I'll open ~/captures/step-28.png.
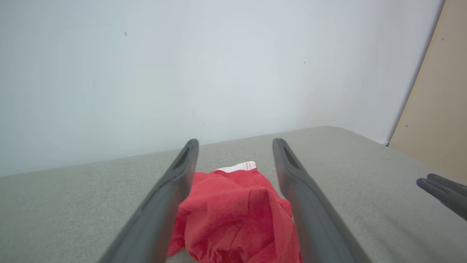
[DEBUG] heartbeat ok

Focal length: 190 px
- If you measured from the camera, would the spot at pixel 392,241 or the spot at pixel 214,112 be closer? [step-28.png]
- the spot at pixel 392,241
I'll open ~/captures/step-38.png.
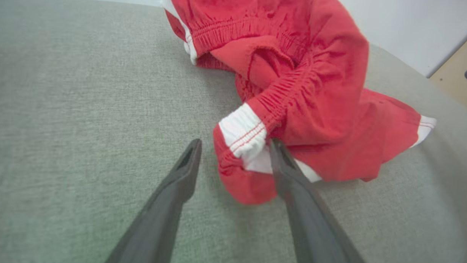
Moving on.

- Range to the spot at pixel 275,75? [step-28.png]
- about 678 millimetres
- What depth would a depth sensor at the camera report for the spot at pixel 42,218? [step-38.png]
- about 90 millimetres
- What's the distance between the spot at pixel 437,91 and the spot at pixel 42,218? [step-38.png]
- about 588 millimetres
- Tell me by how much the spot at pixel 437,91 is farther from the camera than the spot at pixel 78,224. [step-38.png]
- about 256 millimetres
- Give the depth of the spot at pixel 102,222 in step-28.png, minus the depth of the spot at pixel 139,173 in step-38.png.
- 115 millimetres
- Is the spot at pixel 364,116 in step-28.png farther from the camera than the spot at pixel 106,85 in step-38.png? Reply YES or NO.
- YES
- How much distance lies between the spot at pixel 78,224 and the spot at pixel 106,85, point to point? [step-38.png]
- about 108 millimetres
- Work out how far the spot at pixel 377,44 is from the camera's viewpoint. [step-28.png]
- about 842 millimetres
